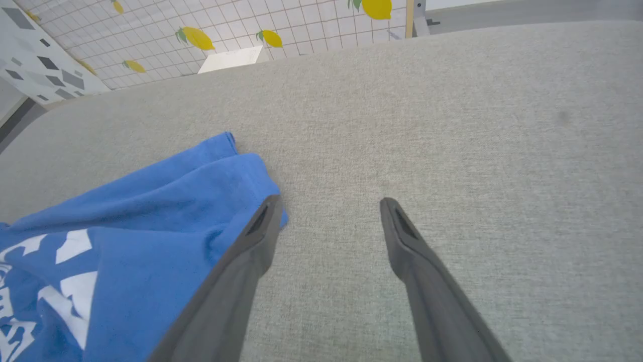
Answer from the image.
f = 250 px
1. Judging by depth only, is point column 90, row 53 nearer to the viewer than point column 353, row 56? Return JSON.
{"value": false}
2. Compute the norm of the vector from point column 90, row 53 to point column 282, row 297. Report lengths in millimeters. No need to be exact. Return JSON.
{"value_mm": 1259}
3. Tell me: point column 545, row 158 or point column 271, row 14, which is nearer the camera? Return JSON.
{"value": "point column 545, row 158"}
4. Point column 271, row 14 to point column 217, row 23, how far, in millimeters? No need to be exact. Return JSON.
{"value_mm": 184}
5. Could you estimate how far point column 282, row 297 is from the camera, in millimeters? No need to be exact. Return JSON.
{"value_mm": 166}
